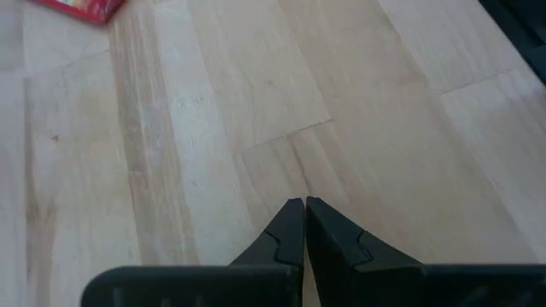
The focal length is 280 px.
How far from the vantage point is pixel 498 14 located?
129mm

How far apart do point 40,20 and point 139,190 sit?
125 mm

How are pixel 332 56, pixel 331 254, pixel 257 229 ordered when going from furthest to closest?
pixel 332 56, pixel 257 229, pixel 331 254

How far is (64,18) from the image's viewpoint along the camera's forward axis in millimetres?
154

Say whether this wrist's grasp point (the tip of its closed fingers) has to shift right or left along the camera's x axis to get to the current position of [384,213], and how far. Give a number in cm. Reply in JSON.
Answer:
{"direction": "right", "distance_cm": 3.2}

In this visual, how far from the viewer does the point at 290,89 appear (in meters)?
0.127

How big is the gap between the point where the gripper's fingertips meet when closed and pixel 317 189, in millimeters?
9

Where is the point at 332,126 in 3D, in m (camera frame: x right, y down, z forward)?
(0.024, -0.013, 0.119)

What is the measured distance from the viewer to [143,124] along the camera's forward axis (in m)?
0.128

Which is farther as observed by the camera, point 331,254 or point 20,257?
point 20,257

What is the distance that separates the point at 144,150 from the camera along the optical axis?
12.3 centimetres

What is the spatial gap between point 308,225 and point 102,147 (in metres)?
0.100

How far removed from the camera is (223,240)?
0.354 ft

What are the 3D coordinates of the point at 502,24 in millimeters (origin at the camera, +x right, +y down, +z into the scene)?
(106, -62, 127)

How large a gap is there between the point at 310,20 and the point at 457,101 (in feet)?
0.255

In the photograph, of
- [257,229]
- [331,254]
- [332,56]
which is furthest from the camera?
[332,56]

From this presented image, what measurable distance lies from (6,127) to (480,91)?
0.725 feet

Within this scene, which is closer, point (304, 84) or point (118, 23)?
point (304, 84)

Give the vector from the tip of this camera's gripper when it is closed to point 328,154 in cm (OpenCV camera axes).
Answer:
(1.2, -2.0, 0.6)

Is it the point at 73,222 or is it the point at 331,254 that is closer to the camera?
the point at 331,254

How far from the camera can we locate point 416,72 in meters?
0.124

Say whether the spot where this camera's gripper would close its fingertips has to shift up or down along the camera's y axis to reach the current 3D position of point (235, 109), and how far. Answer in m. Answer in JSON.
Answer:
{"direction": "up", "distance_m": 0.040}

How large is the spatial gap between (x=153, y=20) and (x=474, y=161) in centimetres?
16.8

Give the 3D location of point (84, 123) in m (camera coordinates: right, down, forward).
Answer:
(-0.091, -0.016, 0.131)

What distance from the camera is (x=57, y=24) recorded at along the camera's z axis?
15.3 cm

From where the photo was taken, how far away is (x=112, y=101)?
0.134 metres

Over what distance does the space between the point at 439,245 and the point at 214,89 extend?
11.4 centimetres
